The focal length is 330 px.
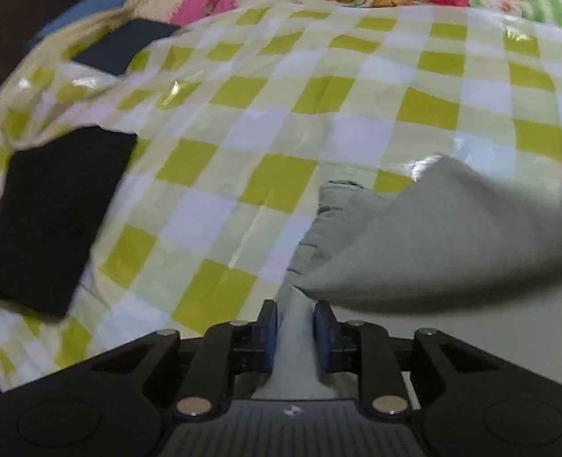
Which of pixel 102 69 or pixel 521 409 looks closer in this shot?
pixel 521 409

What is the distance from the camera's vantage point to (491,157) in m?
0.227

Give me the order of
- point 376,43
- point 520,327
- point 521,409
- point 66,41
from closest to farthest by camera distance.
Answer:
point 521,409, point 520,327, point 376,43, point 66,41

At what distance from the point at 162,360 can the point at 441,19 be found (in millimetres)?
540

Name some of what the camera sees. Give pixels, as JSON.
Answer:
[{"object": "pants", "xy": [453, 242]}]

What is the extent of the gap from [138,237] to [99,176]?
0.108 metres

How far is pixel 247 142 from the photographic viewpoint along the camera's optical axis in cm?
32.0

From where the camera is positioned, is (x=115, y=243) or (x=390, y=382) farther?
(x=115, y=243)

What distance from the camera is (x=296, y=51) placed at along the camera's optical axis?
38.5 centimetres

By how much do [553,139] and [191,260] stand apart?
0.339 m

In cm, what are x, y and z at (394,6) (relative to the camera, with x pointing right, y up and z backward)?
(18.6, 37.1, -44.1)

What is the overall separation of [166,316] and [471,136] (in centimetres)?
29.1

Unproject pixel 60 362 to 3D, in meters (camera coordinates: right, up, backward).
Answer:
(-0.212, -0.128, -0.249)

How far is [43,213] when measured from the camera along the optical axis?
1.000ft

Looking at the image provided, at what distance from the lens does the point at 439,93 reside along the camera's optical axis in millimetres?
286

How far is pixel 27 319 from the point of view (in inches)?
11.56

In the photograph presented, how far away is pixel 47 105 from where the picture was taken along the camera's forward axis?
1.614 feet

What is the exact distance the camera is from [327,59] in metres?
0.349
